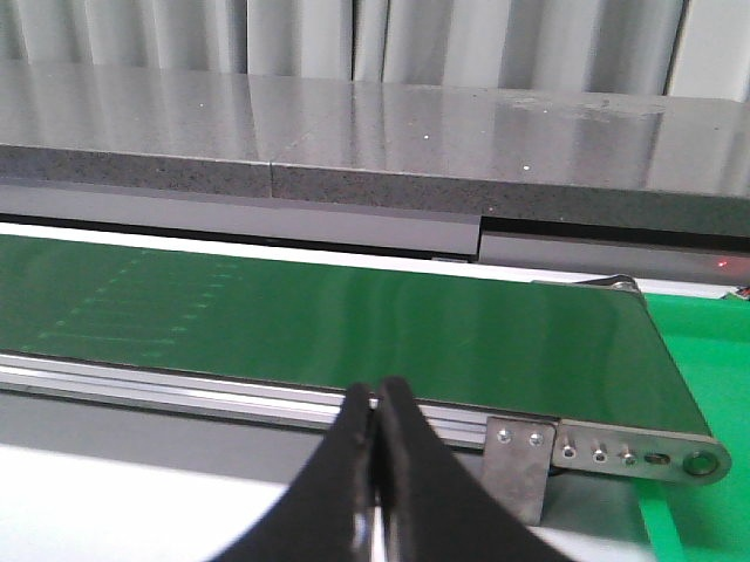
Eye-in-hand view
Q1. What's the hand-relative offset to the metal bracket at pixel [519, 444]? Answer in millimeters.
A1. right: 71; down: 117; forward: 147

